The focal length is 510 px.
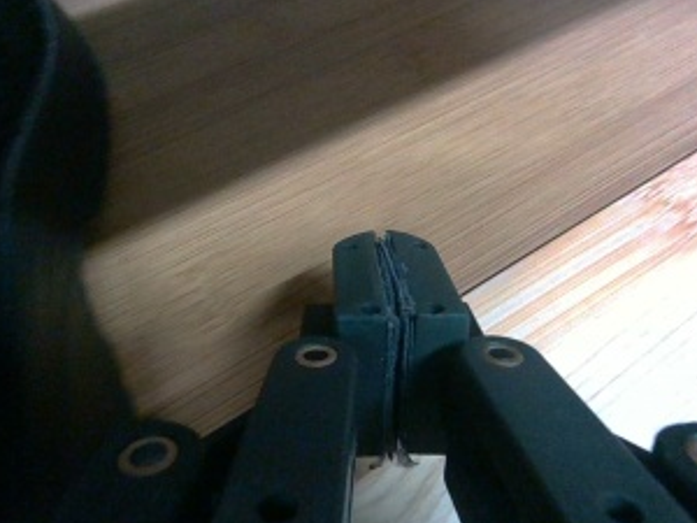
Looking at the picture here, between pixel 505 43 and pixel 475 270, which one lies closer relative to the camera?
pixel 475 270

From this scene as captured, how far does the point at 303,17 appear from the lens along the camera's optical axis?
17.2 centimetres

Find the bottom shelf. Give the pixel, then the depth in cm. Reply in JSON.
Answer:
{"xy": [444, 122], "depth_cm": 15.0}

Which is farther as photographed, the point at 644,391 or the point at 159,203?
the point at 159,203

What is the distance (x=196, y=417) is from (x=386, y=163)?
0.271 feet

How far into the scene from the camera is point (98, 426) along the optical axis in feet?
0.298

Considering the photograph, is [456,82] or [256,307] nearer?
[256,307]

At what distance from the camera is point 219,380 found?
0.368 ft

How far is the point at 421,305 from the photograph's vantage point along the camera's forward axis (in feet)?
0.258

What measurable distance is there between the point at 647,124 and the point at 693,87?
2.4 centimetres

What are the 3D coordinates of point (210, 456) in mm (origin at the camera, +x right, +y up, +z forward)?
(-17, -24, 60)

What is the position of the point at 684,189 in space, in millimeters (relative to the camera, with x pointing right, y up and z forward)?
(92, 20, 140)

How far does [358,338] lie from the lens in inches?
3.06

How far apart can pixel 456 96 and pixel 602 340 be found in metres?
0.082

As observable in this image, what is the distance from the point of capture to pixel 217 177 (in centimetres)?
14.0

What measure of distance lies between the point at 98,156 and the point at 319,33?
8.2 centimetres

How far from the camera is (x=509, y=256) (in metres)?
0.129

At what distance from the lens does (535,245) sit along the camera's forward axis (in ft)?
0.429
